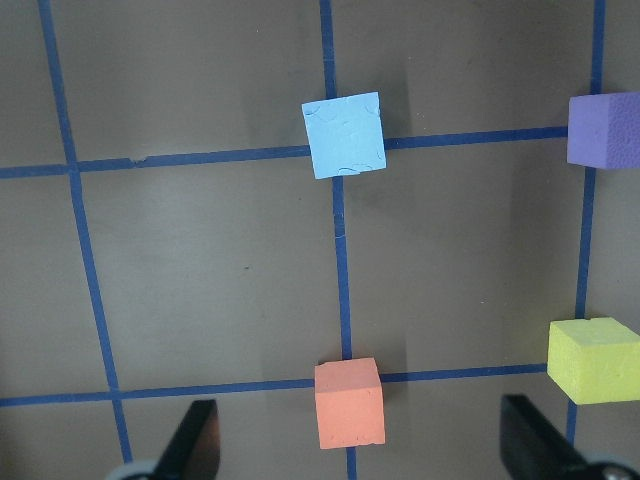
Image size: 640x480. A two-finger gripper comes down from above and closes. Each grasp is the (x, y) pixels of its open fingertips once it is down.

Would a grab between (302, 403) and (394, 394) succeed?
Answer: Yes

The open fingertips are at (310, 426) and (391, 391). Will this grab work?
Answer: Yes

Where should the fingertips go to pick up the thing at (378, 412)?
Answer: [[306, 403], [391, 396]]

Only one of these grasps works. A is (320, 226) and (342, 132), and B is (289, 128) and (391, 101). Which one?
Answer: B

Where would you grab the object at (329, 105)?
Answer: [[297, 143], [390, 128]]

